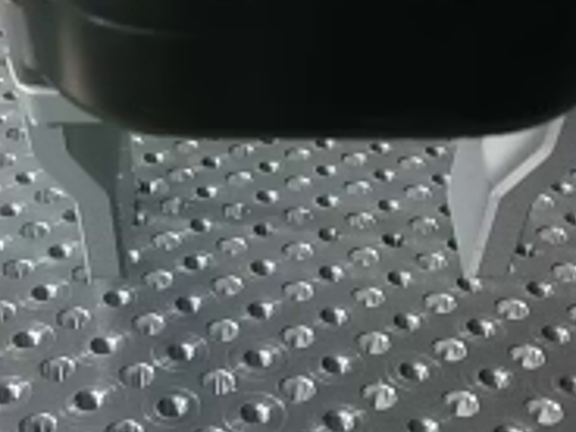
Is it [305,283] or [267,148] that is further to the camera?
[267,148]

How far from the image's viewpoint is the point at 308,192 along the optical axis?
1.036 ft

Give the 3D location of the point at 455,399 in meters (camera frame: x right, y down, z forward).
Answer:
(0.041, 0.045, 0.239)

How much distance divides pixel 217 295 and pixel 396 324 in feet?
0.163

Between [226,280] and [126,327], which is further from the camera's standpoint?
[226,280]

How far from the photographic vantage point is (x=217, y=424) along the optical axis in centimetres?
22.3

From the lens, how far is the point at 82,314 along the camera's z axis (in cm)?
25.3

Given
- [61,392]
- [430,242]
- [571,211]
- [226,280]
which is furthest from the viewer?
[571,211]

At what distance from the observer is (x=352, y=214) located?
0.307m

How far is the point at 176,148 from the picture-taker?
0.333 metres

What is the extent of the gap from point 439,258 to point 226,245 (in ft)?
0.210

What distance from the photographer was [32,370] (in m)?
0.233

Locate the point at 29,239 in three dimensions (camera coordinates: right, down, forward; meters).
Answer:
(-0.077, 0.007, 0.279)

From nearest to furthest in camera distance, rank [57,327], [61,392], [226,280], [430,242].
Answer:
[61,392], [57,327], [226,280], [430,242]

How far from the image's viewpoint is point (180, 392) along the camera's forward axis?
23.1 centimetres

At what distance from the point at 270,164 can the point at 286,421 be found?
123 millimetres

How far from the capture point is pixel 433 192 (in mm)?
322

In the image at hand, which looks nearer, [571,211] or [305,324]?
[305,324]

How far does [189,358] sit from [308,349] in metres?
0.031

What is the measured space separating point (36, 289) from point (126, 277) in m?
0.026

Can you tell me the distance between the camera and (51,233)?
0.930ft

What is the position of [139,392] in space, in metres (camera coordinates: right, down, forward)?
(-0.036, 0.043, 0.230)

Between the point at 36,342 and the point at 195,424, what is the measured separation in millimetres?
50
